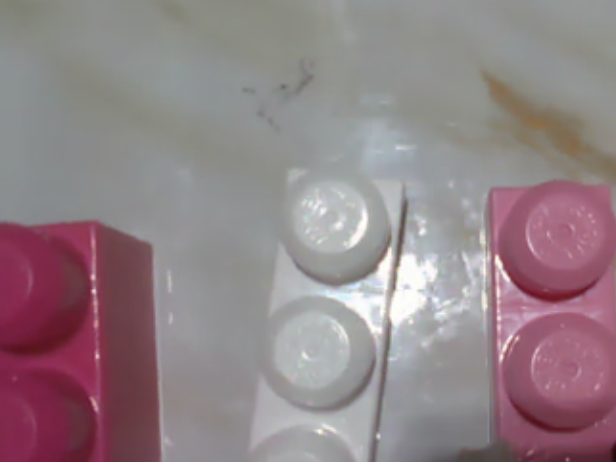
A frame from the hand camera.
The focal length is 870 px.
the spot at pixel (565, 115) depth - 26.9 centimetres
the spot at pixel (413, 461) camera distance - 26.2 centimetres
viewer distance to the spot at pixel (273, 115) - 28.1 centimetres
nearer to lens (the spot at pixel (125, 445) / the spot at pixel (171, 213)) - the spot at pixel (125, 445)
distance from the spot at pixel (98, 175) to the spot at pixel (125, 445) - 9.0 centimetres
